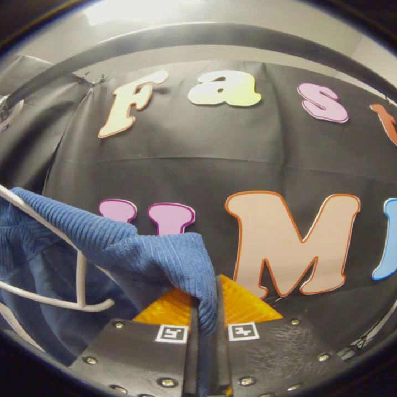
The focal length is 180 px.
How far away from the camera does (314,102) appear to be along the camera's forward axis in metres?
0.46

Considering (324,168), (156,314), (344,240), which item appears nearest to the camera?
(156,314)

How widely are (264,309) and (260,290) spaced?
1.112 ft

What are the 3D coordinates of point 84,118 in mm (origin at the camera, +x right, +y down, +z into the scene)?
(-548, -432, 624)

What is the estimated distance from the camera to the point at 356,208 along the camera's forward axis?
0.32 m

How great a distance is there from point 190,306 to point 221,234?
0.31 metres

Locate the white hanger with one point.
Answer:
(4, 193)

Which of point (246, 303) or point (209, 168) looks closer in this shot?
point (246, 303)

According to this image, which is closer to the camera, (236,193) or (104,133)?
(236,193)

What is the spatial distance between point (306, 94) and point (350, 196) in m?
0.48

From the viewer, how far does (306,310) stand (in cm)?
31.2

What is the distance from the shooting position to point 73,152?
1.839 feet

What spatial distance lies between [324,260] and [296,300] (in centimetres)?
14.0

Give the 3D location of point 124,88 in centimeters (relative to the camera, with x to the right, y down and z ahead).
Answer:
(-35.5, -58.6, 62.1)

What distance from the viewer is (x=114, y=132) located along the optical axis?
541 mm

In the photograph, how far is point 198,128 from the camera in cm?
47.2

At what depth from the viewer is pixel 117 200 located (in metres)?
0.47

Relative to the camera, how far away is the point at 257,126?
17.41 inches

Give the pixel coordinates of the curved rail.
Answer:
(204, 41)
